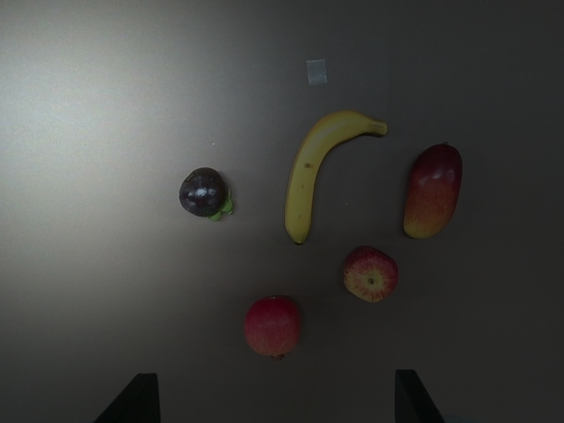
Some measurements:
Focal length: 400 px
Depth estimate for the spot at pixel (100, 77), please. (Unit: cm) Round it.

54 centimetres

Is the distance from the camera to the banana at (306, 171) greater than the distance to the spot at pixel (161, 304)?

no

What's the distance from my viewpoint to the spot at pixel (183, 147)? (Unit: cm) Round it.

55 centimetres

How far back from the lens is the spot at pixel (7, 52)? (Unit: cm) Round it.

55 centimetres

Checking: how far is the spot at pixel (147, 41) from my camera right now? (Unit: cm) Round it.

53 centimetres

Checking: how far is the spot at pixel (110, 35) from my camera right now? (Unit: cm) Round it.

53 centimetres

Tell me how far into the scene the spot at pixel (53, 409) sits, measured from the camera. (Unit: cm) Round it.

63 centimetres

